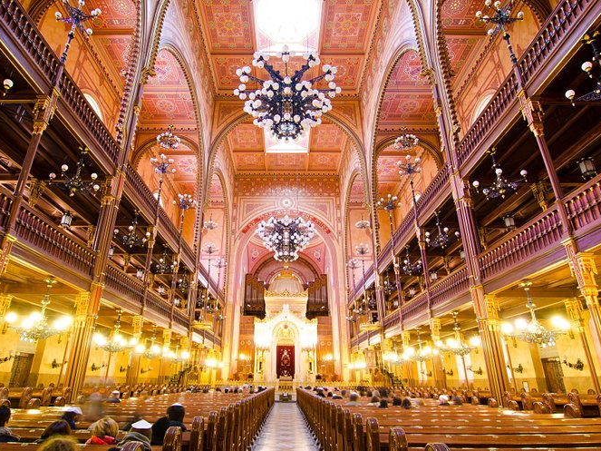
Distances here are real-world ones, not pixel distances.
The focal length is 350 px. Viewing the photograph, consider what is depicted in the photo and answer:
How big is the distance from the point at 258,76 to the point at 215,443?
2027cm

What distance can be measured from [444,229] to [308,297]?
21.7 m

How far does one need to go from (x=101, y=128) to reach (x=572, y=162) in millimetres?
13929

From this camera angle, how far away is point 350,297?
1074 inches

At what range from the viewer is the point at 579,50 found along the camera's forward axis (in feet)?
24.0

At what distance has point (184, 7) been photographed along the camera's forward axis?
16.0 meters

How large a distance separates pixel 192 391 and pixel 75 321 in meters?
7.73

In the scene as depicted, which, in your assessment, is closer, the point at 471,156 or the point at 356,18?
the point at 471,156

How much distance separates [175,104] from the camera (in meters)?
19.8

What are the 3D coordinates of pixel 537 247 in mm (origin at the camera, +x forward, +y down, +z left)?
(8160, 489, -5307)

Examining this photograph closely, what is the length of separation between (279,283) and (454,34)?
2650 centimetres

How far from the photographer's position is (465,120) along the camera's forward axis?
1705 centimetres

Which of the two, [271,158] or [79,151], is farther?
[271,158]

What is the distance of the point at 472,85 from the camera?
16.6m

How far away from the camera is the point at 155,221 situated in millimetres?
14761

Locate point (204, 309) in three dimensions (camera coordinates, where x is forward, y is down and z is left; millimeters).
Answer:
(19438, 4690, 5360)

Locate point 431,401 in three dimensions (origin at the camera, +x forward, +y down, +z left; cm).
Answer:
(1026, 503, -375)

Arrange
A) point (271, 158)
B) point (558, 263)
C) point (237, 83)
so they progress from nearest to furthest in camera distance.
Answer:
1. point (558, 263)
2. point (237, 83)
3. point (271, 158)

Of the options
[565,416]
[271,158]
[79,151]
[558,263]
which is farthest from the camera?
[271,158]

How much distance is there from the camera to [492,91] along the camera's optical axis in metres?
14.9

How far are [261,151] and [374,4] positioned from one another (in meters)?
12.9

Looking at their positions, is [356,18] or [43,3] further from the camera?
[356,18]

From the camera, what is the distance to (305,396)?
12431mm
